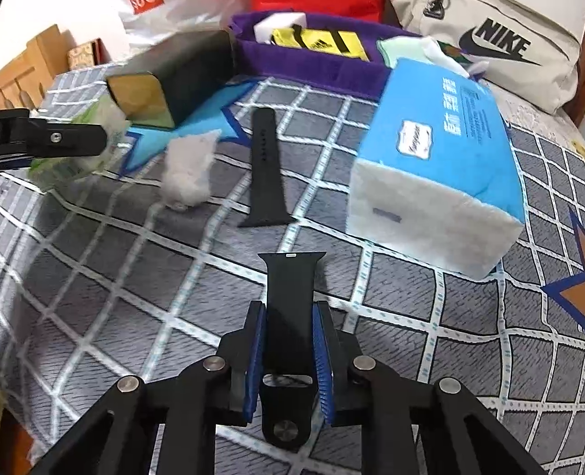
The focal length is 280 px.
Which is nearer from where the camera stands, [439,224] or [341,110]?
[439,224]

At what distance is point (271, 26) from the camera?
0.990 ft

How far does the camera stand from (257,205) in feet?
0.544

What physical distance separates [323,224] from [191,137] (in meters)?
0.133

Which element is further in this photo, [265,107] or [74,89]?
[74,89]

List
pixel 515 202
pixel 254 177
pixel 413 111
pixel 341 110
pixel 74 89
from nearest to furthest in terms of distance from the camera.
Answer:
pixel 515 202
pixel 413 111
pixel 254 177
pixel 341 110
pixel 74 89

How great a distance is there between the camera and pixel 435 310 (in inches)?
5.00

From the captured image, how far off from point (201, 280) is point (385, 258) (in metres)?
0.098

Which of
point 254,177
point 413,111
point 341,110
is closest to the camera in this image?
point 413,111

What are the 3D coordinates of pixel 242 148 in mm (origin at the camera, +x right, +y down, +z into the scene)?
(-37, -66, 201)

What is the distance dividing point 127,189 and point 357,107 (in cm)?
20.4

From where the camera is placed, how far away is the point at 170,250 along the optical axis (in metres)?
0.152

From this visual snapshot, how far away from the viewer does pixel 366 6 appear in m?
0.324

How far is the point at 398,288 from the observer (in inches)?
5.29

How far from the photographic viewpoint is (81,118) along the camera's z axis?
0.130 meters

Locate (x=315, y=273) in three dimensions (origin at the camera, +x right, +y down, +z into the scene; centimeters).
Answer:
(1.2, 1.8, 14.1)

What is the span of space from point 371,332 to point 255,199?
101 mm

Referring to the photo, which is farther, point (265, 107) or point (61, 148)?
point (265, 107)

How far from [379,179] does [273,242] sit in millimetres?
65

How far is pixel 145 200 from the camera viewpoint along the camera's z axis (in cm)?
17.2

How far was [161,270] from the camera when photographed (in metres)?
0.146

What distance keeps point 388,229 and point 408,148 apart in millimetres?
43

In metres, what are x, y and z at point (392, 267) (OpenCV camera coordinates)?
(0.052, 0.016, 0.141)
